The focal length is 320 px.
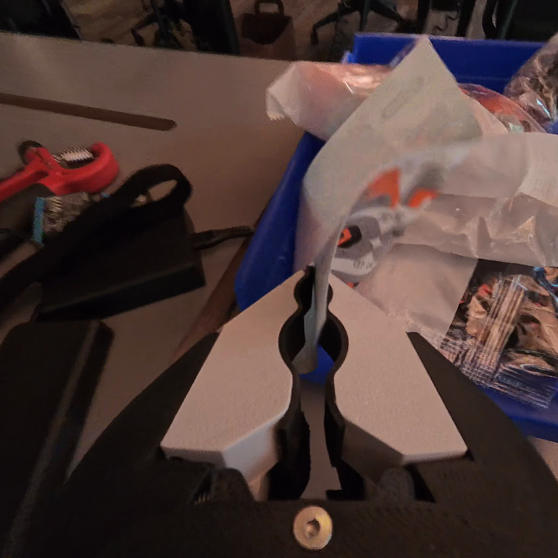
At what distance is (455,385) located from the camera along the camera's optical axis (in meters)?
0.071

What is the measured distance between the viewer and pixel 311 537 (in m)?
0.049

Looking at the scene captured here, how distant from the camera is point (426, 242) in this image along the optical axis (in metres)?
0.160

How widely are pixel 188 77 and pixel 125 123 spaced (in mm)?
112

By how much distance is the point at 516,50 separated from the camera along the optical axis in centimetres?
25.8

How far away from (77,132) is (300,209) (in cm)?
36.8

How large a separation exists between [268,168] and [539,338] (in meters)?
0.260

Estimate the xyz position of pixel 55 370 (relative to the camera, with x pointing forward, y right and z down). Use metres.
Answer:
(0.199, -0.128, 0.055)

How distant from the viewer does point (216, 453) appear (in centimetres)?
6.3

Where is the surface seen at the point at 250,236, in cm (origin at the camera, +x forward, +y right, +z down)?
(26.8, -2.1, -3.3)

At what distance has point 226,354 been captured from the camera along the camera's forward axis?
8.8 cm

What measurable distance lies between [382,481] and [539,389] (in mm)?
134

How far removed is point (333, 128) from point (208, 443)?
0.606 ft

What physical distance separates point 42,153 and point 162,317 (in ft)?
0.743

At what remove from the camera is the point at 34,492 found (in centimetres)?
16.3

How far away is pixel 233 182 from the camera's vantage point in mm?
313

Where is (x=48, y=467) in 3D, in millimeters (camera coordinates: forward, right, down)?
(171, -116, 97)

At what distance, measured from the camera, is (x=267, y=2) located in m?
1.922

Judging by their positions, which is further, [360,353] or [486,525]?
[360,353]
